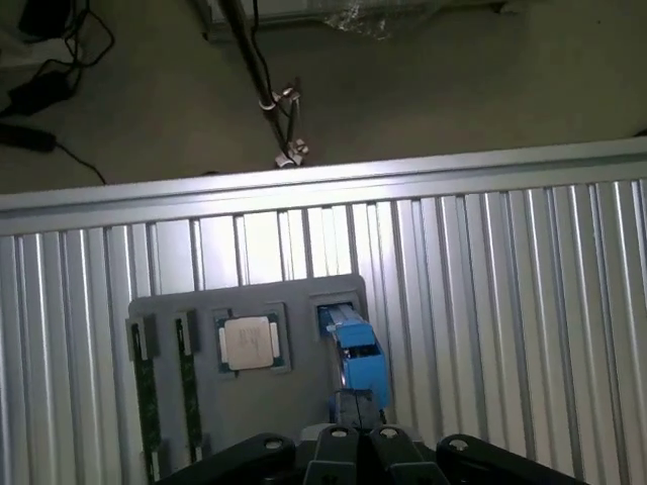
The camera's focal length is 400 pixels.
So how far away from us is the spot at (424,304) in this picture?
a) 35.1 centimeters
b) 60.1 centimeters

a)

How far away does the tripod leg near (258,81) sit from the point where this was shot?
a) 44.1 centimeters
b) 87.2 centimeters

a)

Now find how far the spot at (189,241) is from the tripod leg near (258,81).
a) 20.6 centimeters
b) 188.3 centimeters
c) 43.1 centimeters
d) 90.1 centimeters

a)

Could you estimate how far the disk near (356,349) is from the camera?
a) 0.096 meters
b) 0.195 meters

b)

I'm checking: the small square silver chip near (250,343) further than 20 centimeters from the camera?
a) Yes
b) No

a)

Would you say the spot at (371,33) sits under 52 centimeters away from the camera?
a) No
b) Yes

a)

